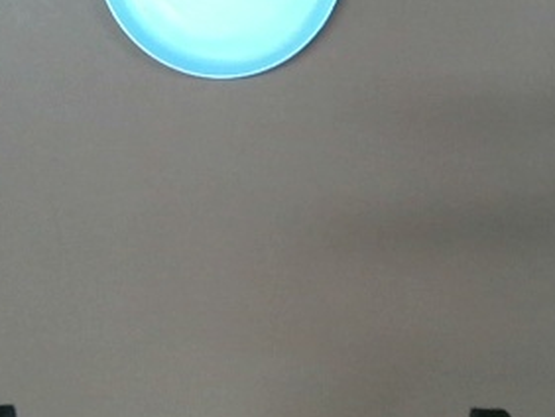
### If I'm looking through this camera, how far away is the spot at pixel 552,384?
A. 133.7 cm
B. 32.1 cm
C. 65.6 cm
C. 65.6 cm

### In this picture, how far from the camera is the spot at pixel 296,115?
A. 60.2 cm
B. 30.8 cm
A. 60.2 cm

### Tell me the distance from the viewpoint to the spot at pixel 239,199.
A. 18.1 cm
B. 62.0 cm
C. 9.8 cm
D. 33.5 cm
B. 62.0 cm

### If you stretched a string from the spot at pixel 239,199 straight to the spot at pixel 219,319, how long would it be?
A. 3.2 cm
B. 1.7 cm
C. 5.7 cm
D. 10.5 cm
D. 10.5 cm

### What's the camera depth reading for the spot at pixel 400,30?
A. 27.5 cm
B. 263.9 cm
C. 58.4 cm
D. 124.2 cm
C. 58.4 cm

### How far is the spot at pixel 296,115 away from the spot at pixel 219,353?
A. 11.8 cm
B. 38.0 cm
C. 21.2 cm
C. 21.2 cm

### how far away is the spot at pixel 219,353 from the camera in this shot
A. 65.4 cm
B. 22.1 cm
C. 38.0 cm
A. 65.4 cm

